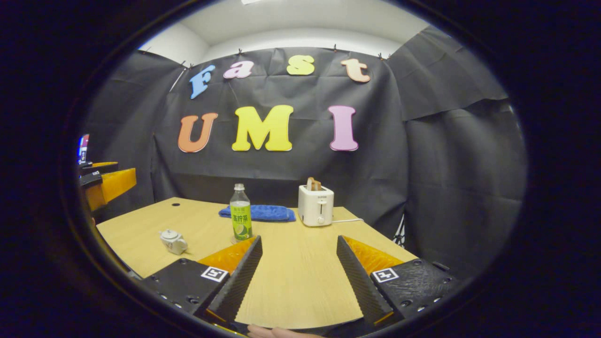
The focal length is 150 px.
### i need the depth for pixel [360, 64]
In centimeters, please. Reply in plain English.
Measured from the camera, pixel [360, 64] is 75.6 centimeters away.

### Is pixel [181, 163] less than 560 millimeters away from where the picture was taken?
no

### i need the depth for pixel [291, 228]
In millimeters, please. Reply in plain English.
Relative to the camera, pixel [291, 228] sits at a depth of 550 millimeters.

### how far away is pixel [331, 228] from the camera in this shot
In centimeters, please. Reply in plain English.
Pixel [331, 228] has a depth from the camera of 54.3 centimeters.

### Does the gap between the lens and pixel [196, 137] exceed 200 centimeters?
no

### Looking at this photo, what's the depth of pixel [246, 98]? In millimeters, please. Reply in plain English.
The distance from the camera to pixel [246, 98] is 792 millimeters.

